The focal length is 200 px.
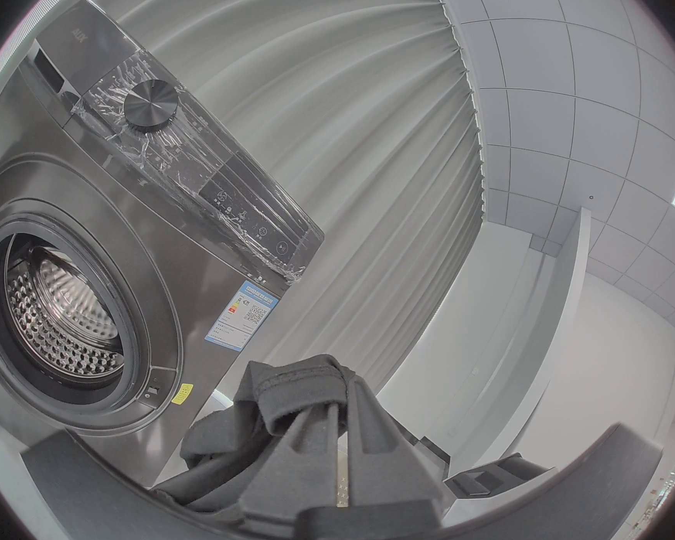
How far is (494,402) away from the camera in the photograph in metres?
1.63

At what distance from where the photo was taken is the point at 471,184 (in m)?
1.72

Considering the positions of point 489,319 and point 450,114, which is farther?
point 489,319

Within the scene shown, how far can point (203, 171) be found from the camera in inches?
7.24

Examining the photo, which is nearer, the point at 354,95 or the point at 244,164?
the point at 244,164

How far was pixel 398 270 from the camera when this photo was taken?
4.331 feet

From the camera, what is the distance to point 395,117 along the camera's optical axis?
0.89m

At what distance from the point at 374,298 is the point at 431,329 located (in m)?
1.46

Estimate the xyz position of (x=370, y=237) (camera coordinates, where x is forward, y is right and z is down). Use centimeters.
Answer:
(103.1, 17.0, -17.1)

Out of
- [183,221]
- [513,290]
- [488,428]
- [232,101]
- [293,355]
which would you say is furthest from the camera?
[513,290]

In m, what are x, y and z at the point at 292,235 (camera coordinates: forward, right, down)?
(0.283, -0.064, -0.050)

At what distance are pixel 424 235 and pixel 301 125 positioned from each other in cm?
109.5

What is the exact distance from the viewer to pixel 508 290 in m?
2.00

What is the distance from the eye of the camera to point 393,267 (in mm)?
1261

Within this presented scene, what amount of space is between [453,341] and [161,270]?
8.551 ft

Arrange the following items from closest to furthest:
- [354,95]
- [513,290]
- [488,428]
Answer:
[354,95] < [488,428] < [513,290]

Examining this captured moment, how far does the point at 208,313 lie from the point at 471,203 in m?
2.42

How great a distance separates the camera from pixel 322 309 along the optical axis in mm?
1030

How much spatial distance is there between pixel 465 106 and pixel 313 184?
1.63 metres

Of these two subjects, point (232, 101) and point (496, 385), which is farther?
point (496, 385)

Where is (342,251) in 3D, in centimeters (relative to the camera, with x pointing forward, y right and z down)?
(95.4, 2.2, -8.8)

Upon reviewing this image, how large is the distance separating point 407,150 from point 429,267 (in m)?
0.98

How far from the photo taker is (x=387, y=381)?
2.19m
